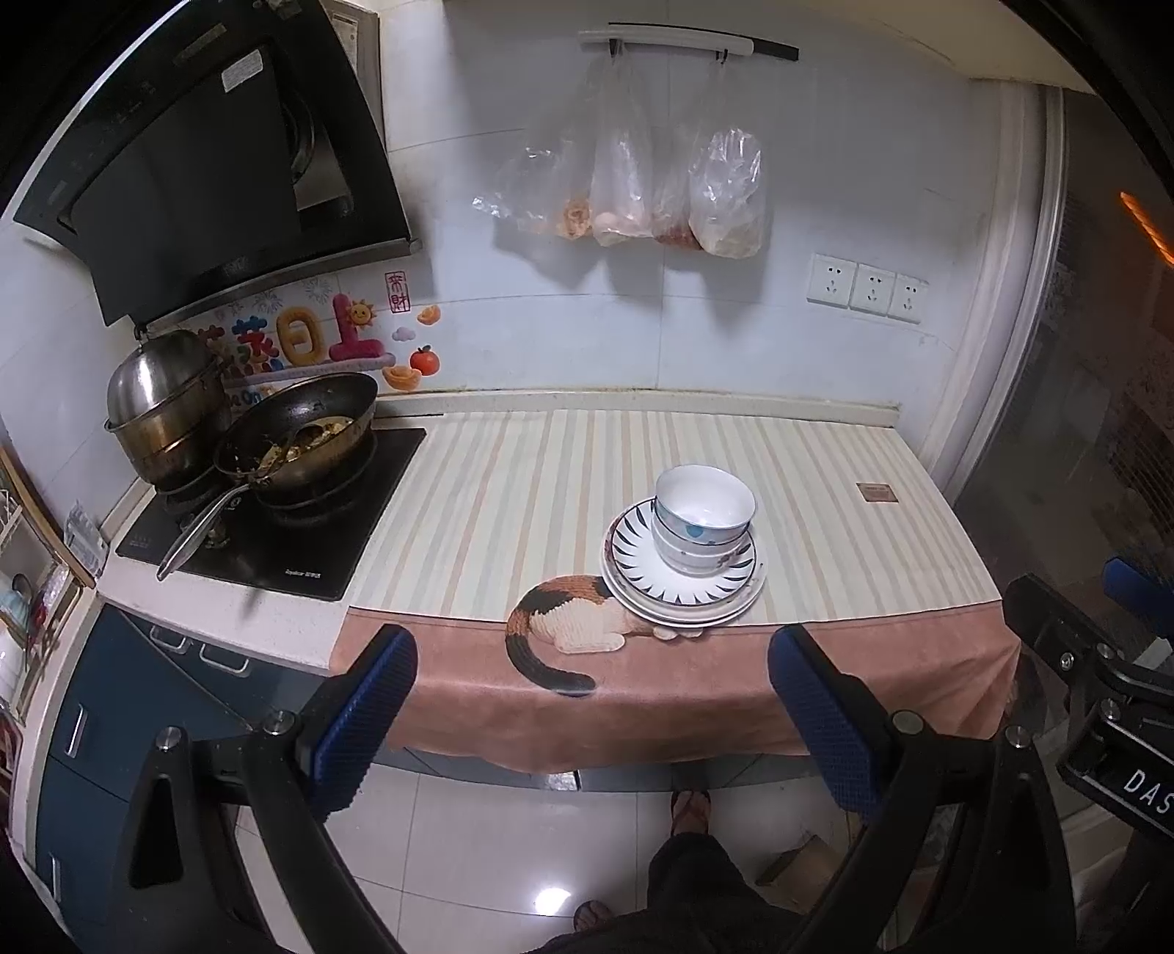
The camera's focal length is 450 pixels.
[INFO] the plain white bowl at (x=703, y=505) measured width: 0.12 meters
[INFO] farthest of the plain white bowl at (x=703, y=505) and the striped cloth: The striped cloth
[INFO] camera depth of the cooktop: 0.58 meters
